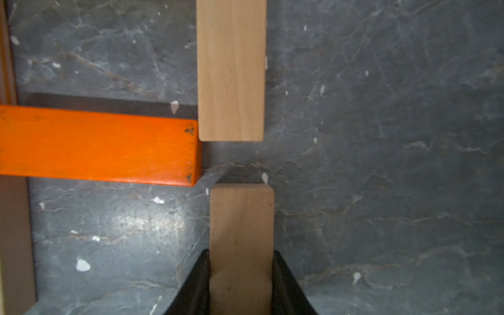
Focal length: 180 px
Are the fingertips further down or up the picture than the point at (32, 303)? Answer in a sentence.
The fingertips are further up in the picture.
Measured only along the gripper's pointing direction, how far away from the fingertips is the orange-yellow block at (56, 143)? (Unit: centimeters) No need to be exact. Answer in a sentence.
In the gripper's forward direction, the gap from the tips to the orange-yellow block at (56, 143) measures 1 centimeter.
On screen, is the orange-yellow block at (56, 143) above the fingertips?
Yes.
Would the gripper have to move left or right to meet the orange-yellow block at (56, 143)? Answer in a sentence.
Aligning the TCP with the orange-yellow block at (56, 143) requires a shift to the left.
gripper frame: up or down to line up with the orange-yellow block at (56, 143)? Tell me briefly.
It's up in the gripper's frame.
